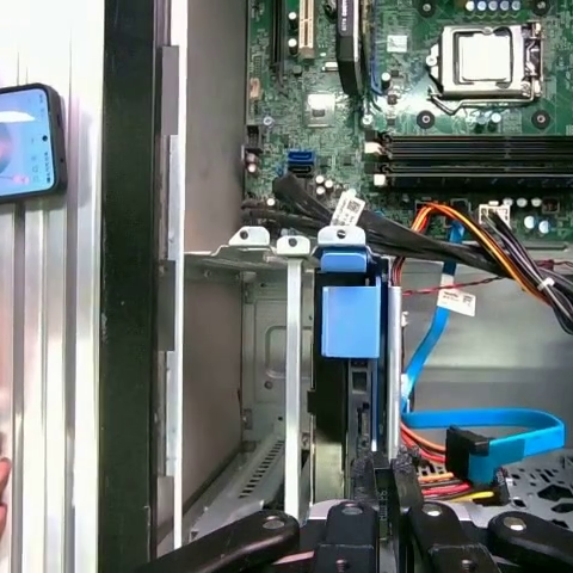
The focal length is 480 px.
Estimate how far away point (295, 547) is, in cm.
10.3
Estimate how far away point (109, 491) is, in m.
0.16
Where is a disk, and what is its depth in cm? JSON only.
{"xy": [352, 346], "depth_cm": 17.2}
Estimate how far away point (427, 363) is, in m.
0.33
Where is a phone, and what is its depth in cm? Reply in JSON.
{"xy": [14, 143], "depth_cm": 33.0}
